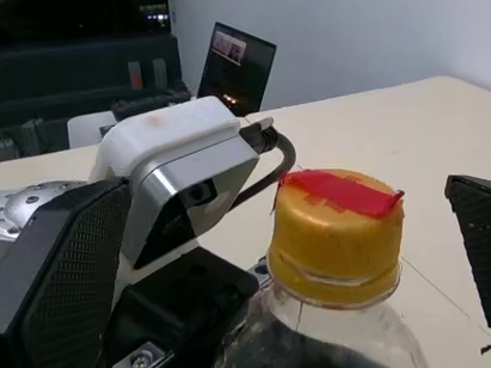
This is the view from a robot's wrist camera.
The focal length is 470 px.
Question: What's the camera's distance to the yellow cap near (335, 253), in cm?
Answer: Roughly 9.1 cm.

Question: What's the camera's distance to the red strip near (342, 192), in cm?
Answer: Roughly 9.1 cm.

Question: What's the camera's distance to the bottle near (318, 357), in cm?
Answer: Roughly 10.3 cm.

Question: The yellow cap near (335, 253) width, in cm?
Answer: Roughly 2.5 cm.

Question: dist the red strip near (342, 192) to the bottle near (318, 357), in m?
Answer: Roughly 0.039 m.

